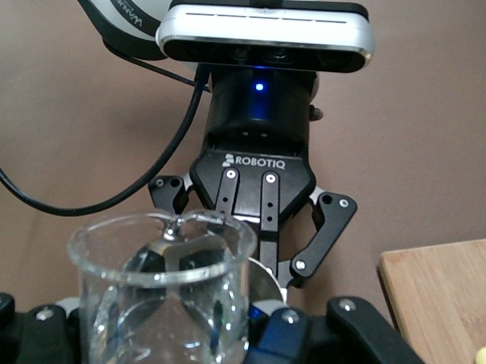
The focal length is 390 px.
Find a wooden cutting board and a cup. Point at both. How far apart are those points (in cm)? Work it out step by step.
Wooden cutting board: at (457, 294), depth ≈ 25.8 cm
Cup: at (165, 276), depth ≈ 11.6 cm
Gap in the image plane ≈ 19.1 cm
Depth gap = 25.8 − 11.6 = 14.2 cm
Straight-line distance = √(gap in the image plane² + depth gap²) = √(19.1² + 14.2²) = 23.8 cm
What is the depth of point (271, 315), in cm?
11.6
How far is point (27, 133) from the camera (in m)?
0.530
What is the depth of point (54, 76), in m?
0.617
